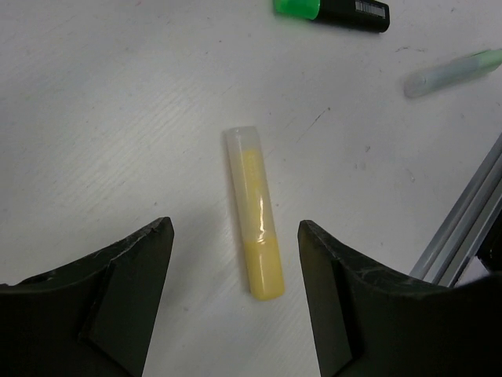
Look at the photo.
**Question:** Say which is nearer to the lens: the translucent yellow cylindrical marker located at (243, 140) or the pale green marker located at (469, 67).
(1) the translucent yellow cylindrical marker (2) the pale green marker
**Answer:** 1

